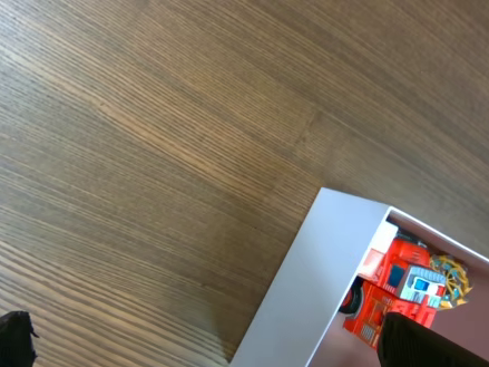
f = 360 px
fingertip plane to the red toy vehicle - 156 millimeters
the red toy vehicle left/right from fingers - 156 millimeters right
